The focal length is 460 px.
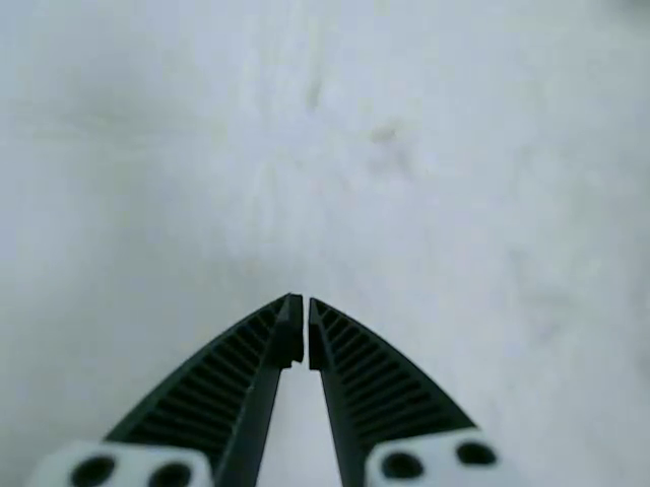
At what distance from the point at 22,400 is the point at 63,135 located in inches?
4.18

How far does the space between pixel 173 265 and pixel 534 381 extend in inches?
5.18

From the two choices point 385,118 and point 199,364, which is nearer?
point 199,364

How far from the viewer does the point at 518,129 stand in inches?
6.41

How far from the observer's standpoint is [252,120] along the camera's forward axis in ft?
0.592

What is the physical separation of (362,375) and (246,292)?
76mm

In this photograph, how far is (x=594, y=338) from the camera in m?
0.146

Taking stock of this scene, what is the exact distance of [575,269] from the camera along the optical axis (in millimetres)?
151

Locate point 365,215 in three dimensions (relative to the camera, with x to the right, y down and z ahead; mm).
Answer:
(14, -10, 165)

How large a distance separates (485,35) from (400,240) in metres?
0.085

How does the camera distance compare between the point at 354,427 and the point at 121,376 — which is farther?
the point at 121,376

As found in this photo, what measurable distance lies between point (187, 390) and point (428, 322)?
8.7cm

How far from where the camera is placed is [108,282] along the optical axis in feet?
0.577

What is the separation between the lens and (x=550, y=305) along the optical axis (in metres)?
0.150

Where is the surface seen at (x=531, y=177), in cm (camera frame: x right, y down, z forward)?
(7.1, -2.3, 15.9)

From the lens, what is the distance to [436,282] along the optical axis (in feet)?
0.514

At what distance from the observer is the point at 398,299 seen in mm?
157

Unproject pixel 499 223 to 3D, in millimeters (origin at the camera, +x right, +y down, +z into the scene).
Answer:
(59, -7, 157)

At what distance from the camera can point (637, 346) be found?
0.470 feet

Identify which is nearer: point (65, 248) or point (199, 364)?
point (199, 364)

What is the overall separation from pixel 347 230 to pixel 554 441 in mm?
93
